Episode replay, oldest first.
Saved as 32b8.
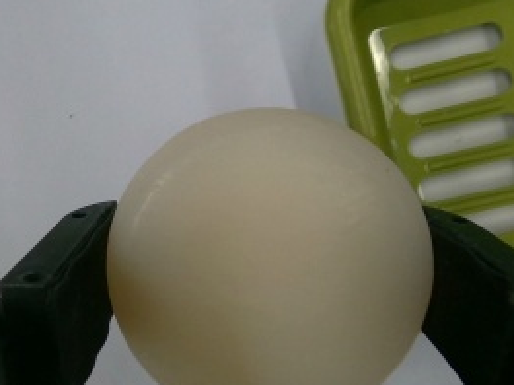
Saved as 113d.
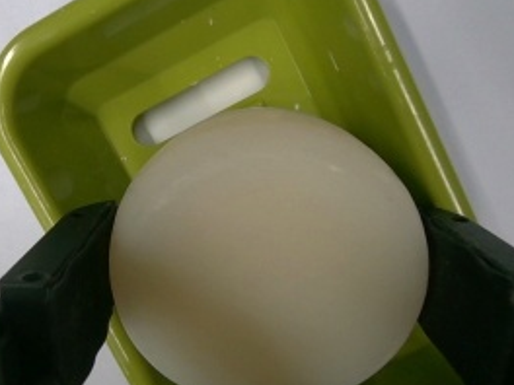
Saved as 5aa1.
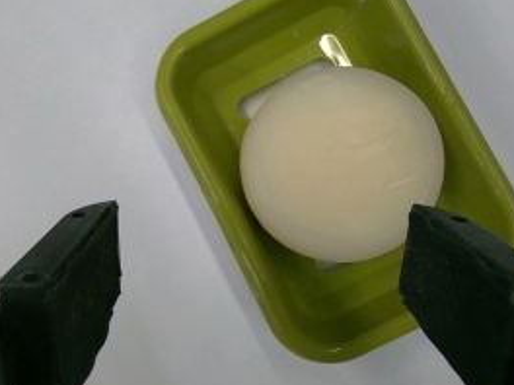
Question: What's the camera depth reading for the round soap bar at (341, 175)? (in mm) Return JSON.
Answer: {"estimate_mm": 136}

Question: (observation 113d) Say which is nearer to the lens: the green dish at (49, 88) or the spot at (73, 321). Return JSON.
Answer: {"estimate": "spot at (73, 321)"}

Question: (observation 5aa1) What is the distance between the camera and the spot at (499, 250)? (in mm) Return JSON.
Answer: {"estimate_mm": 76}

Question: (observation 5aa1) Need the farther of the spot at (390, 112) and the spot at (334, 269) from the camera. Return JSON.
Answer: {"estimate": "spot at (334, 269)"}

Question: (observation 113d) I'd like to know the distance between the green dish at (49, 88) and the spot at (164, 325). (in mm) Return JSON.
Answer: {"estimate_mm": 67}

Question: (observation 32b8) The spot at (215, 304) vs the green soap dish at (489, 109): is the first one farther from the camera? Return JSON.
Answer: {"estimate": false}

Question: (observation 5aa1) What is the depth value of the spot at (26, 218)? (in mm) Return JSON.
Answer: {"estimate_mm": 184}

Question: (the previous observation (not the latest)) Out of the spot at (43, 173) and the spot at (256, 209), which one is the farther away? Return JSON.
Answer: {"estimate": "spot at (43, 173)"}

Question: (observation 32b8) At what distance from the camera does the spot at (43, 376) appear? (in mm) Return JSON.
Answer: {"estimate_mm": 64}

